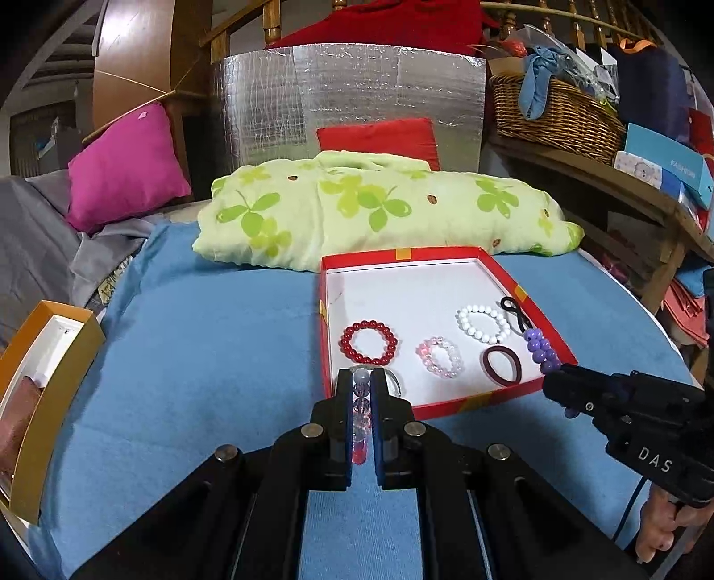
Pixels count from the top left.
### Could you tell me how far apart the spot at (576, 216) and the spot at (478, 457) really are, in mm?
1070 mm

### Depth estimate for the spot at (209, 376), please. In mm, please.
265 mm

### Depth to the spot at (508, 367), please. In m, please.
0.259 m

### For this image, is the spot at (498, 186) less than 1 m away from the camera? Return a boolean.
True

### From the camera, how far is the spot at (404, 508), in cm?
16.3 cm

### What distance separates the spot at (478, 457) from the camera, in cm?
6.8 cm

